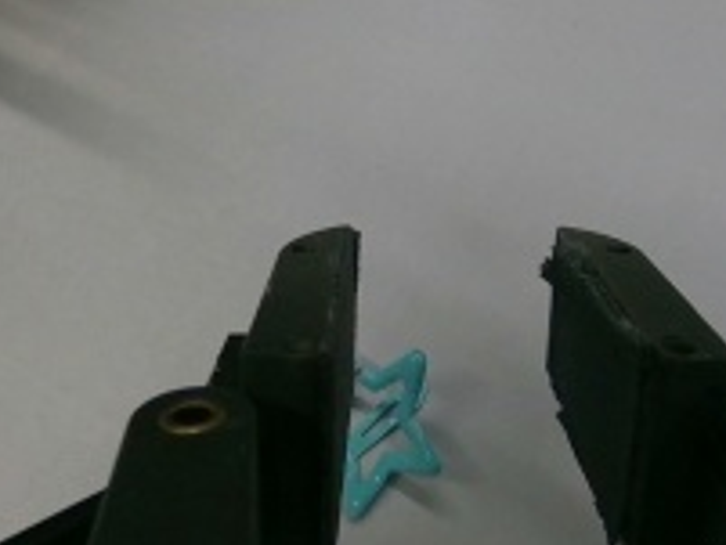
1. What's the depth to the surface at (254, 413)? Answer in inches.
2.8 in
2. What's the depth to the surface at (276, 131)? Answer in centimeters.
17.1 cm
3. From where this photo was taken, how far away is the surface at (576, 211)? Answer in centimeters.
15.5 cm
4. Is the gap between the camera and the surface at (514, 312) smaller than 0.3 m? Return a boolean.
true
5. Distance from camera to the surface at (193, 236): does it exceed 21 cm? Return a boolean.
false
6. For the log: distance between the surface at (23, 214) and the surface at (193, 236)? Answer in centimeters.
3.8 cm
